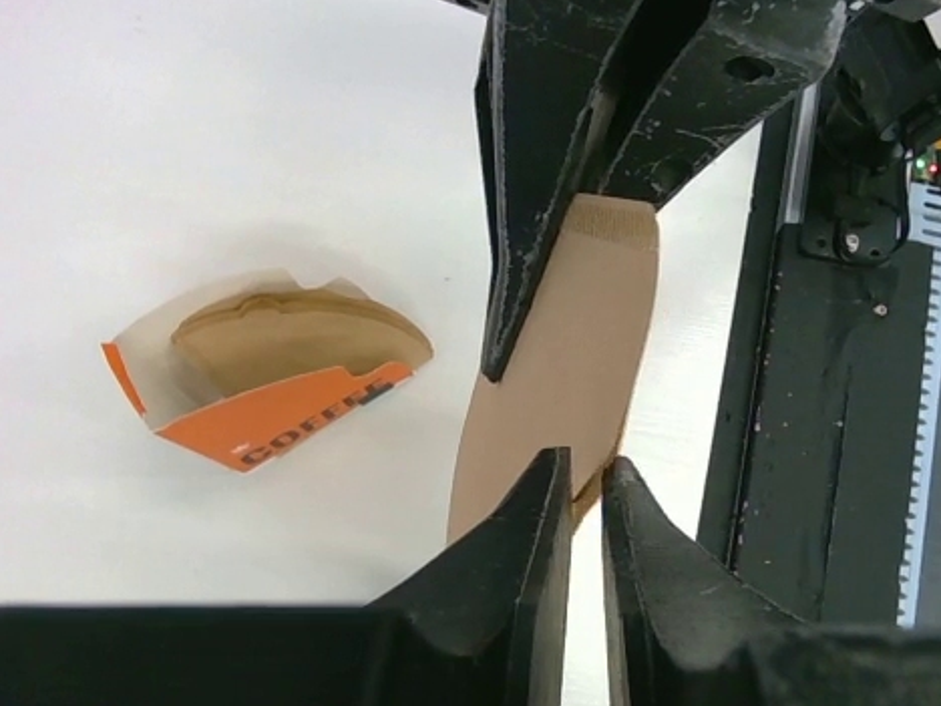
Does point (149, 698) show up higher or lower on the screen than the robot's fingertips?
Point (149, 698) is lower in the image.
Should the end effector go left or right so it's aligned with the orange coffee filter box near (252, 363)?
Left.
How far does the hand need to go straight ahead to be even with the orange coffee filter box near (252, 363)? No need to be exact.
8 in ahead.
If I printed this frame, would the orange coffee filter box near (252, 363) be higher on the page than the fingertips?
Yes.
